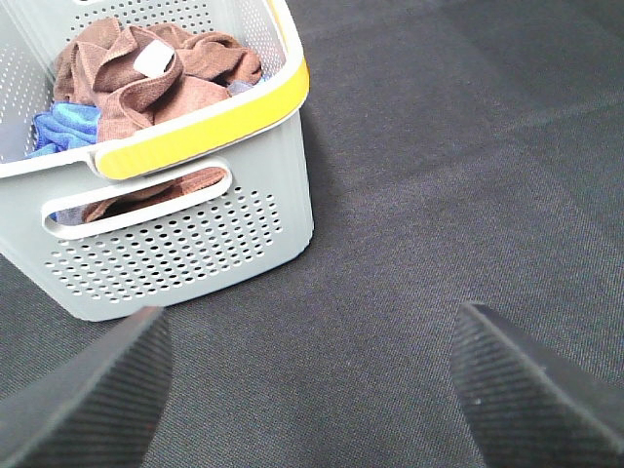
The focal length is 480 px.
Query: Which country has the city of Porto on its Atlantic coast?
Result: Porto is on the Atlantic coast of Portugal.
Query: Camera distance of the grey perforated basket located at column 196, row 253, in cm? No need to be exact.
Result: approximately 38 centimeters
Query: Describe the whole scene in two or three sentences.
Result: A light grey perforated plastic basket with a yellow strip along its rim sits on a dark, woven-looking surface. It holds crumpled reddish-brown and blue fabric, with a small white item resting on top. Two blurry dark gripper fingers reach in from the bottom edge, and the rest of the surface is empty.
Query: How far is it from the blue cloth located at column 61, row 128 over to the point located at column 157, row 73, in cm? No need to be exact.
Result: approximately 11 centimeters
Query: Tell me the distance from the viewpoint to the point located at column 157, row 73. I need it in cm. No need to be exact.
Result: approximately 45 centimeters
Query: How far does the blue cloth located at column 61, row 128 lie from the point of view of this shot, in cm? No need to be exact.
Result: approximately 47 centimeters
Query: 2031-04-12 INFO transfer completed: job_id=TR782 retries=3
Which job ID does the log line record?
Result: TR782
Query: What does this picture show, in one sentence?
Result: It shows a light grey plastic basket of crumpled fabric on a dark surface, with a gripper's fingers at the bottom of the view.
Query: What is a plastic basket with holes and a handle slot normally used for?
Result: Holding and carrying laundry or other items
